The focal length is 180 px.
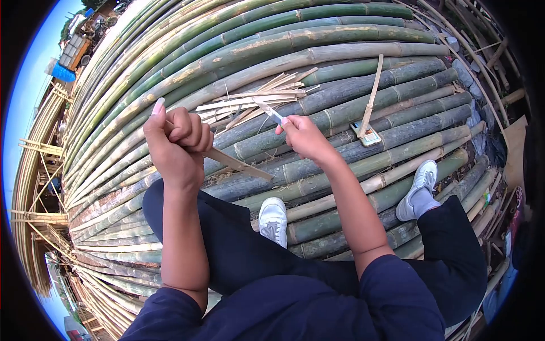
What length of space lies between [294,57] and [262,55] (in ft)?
0.528

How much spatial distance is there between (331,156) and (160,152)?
26.1 centimetres

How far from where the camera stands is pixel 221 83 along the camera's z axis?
0.772 m

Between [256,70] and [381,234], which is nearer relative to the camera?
[381,234]

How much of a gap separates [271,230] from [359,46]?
891mm

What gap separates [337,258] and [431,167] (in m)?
0.511

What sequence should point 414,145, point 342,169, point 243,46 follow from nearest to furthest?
point 342,169 → point 414,145 → point 243,46

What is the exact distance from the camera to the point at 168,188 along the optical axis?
0.605 feet

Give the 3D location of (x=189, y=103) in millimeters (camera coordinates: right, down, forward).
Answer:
(-441, -341, 829)

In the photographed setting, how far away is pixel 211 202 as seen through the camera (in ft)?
1.269

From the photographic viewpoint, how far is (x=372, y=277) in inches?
8.53

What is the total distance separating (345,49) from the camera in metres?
0.617

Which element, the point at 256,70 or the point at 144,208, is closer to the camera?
the point at 144,208

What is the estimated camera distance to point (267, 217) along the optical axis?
0.609 metres

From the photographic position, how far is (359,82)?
591mm

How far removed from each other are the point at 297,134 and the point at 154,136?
0.759 ft

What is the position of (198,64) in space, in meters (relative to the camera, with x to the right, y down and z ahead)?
(-0.356, -0.498, 0.701)

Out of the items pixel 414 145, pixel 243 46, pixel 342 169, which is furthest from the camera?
pixel 243 46

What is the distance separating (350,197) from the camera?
0.974 ft

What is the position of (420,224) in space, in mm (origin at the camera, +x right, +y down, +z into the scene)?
(455, 176, 358)

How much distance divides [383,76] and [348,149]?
394mm

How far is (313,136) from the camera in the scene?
0.302 metres
